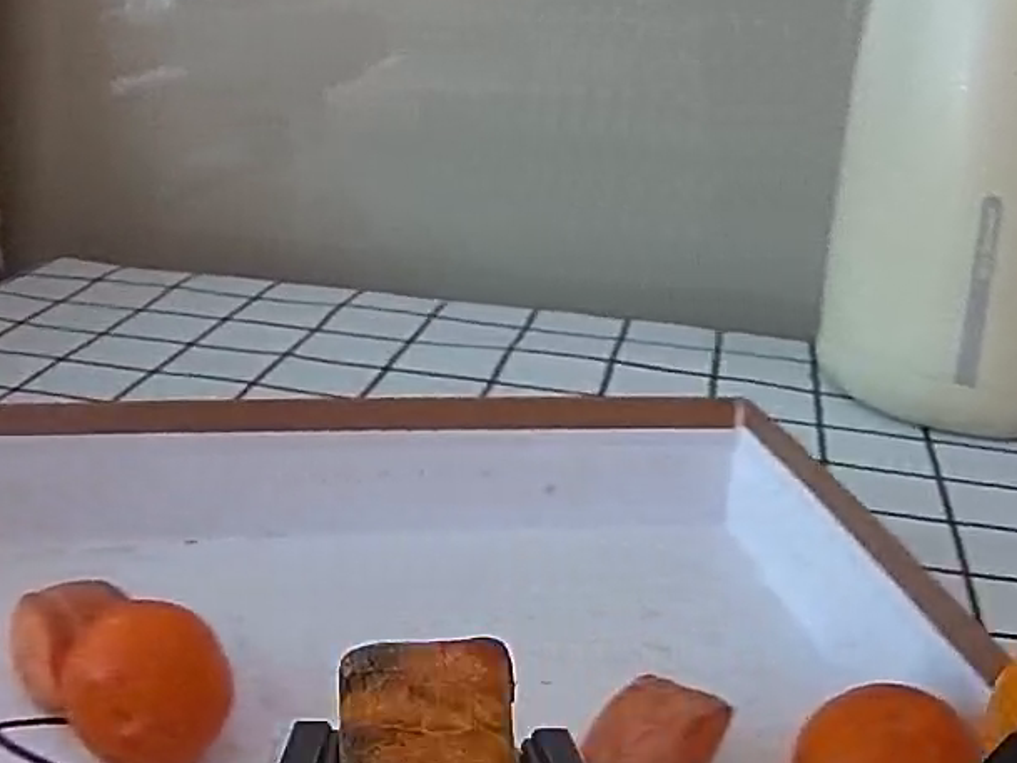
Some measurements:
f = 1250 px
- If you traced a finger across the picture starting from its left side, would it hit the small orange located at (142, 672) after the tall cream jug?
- no
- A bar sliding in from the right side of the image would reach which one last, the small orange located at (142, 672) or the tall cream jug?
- the small orange
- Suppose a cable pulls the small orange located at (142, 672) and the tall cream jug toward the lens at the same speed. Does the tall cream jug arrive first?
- no
